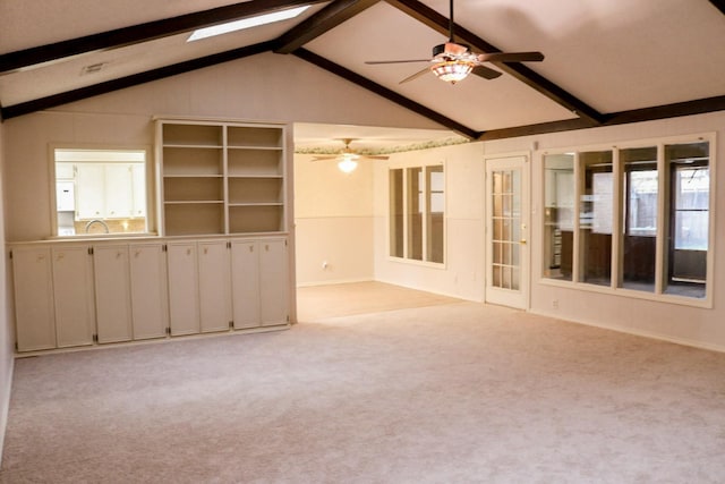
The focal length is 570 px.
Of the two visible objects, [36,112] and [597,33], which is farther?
[36,112]

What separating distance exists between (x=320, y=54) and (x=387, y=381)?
3982 mm

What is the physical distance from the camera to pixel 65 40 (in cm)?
385

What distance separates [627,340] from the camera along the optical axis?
5.90 m

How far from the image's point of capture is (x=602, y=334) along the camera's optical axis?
6.16 m

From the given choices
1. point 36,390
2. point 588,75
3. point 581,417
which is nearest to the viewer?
point 581,417

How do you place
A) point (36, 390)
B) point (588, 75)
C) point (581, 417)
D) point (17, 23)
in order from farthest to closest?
point (588, 75), point (36, 390), point (581, 417), point (17, 23)

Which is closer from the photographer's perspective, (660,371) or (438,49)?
(438,49)

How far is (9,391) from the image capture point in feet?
14.5

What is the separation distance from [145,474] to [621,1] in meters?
4.49

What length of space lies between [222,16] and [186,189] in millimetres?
2432

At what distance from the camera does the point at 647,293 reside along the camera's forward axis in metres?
6.07

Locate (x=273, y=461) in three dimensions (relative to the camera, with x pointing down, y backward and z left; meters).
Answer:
(1.24, -3.24, 0.50)

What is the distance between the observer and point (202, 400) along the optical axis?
4.26 m

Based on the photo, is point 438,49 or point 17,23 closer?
point 17,23

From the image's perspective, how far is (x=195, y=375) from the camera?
4891 mm

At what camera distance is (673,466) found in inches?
124

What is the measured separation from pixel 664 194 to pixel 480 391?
3.11 m

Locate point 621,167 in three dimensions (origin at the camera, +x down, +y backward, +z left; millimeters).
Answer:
(-822, -6312, -2847)

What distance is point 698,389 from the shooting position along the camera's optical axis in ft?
14.4

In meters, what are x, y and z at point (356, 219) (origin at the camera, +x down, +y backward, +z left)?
(-0.42, -10.59, 0.11)

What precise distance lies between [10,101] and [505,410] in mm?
4936

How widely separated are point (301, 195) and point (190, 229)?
12.5ft
